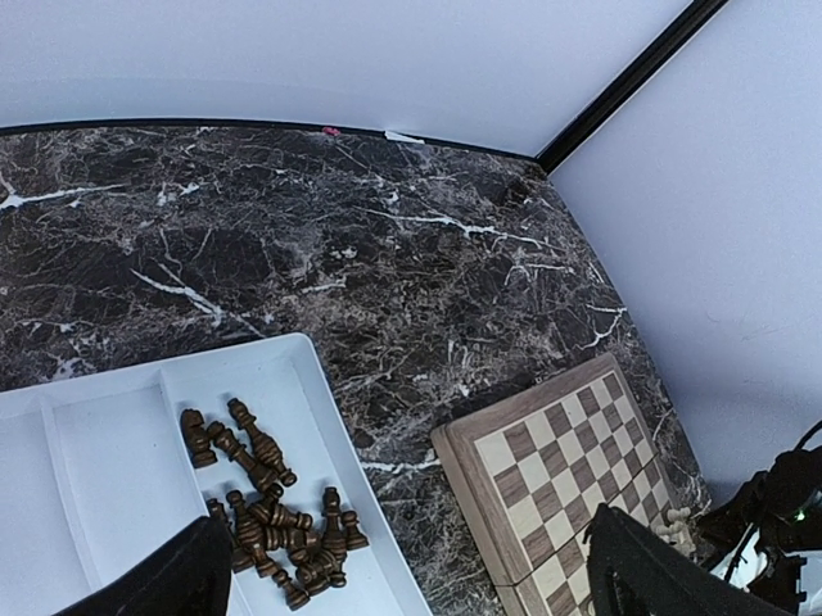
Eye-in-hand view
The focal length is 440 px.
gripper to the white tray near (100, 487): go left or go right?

left

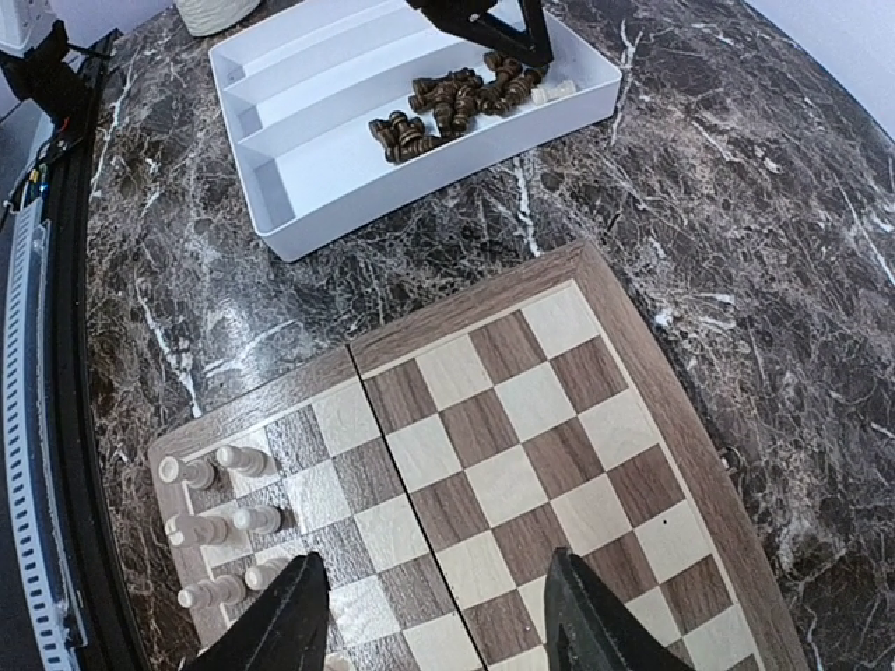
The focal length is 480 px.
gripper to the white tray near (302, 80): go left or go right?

left

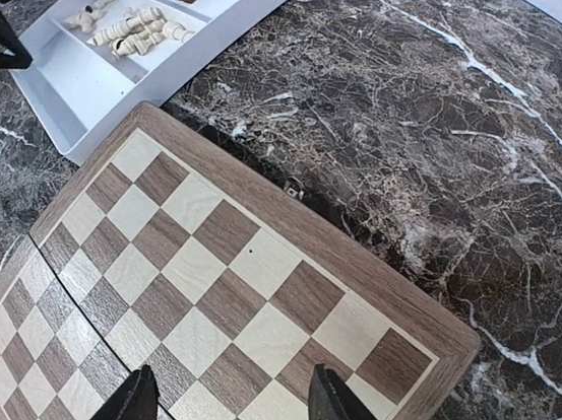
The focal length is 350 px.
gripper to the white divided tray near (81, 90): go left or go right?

left

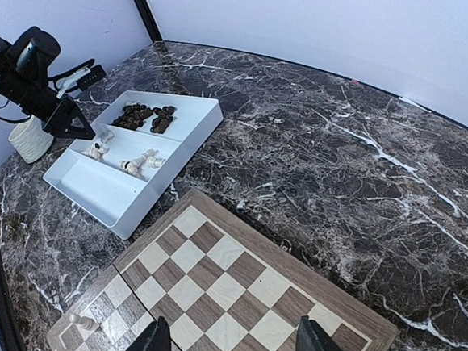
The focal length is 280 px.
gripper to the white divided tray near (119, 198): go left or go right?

left

